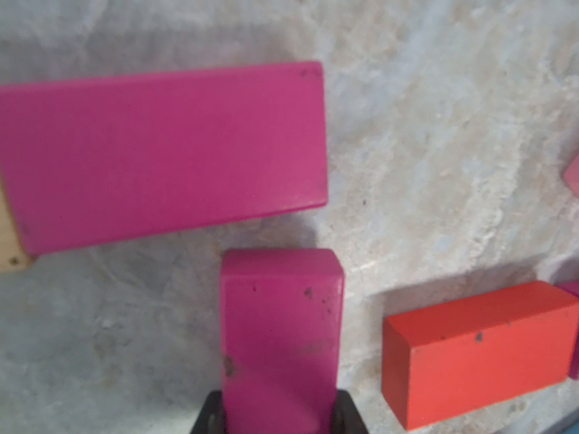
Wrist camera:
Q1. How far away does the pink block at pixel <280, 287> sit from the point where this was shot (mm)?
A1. That's 76mm.

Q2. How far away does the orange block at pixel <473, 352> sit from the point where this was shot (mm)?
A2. That's 99mm.

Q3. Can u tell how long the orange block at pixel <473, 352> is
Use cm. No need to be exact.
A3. 6cm or so.

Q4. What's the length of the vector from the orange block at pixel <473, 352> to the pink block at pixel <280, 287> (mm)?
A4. The distance is about 65mm.

